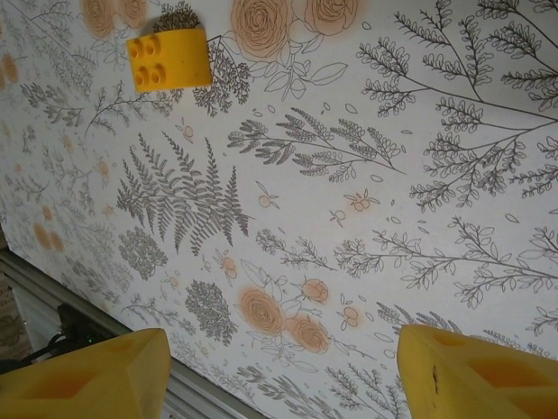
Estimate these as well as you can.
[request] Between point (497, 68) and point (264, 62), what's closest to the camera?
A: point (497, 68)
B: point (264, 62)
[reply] A
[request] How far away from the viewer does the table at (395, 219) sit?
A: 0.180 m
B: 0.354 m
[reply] A
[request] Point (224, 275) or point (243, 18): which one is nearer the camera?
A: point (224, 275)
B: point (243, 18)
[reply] B
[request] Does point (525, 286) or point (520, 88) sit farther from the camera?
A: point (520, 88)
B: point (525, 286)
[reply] B
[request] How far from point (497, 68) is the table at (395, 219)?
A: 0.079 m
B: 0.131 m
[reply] A
